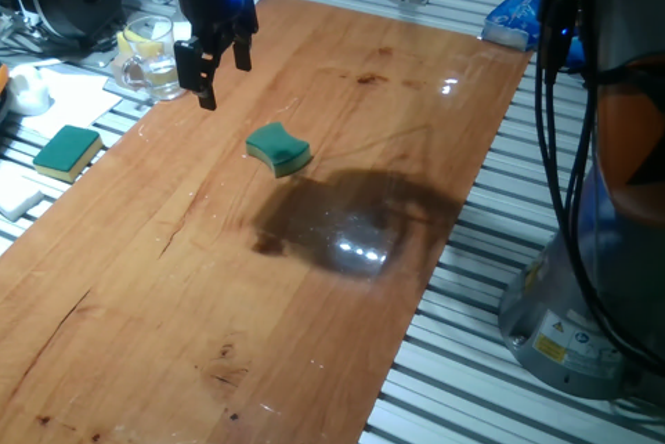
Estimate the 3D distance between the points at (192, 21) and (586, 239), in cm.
49.8
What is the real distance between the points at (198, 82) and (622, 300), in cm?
52.5
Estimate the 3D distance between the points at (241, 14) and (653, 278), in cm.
57.1
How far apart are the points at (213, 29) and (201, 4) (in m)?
0.043
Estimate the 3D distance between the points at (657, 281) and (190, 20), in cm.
57.8
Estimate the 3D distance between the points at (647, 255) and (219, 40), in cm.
52.7
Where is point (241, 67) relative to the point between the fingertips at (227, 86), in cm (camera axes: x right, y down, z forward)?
1.6, -3.1, 2.4
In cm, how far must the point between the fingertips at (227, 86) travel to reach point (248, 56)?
4.9
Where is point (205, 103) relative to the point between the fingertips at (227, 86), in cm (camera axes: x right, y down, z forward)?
-2.2, 3.0, -4.5
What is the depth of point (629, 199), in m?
0.512
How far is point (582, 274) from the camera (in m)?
0.669
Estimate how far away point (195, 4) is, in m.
0.714
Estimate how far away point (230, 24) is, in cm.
77.1
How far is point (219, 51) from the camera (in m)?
0.764
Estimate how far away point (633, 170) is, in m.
0.498
